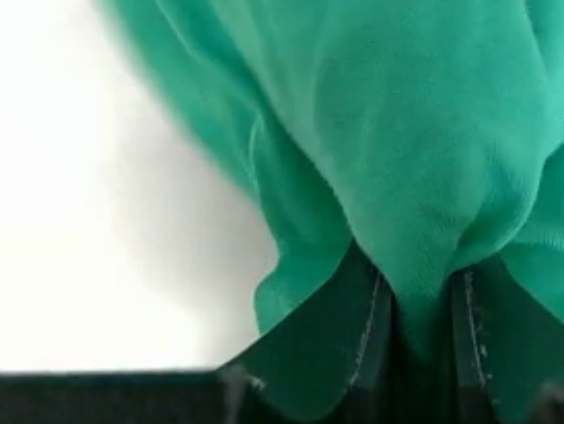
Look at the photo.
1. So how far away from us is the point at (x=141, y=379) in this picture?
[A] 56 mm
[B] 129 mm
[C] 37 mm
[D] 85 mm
[C]
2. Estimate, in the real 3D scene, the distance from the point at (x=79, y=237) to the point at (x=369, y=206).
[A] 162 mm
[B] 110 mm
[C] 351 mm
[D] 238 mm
[A]
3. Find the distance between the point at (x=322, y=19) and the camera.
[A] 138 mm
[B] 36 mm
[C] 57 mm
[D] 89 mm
[A]
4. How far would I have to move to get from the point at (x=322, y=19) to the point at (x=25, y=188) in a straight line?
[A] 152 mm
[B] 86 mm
[A]
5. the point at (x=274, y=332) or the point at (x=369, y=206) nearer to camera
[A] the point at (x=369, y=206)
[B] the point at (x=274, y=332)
[B]
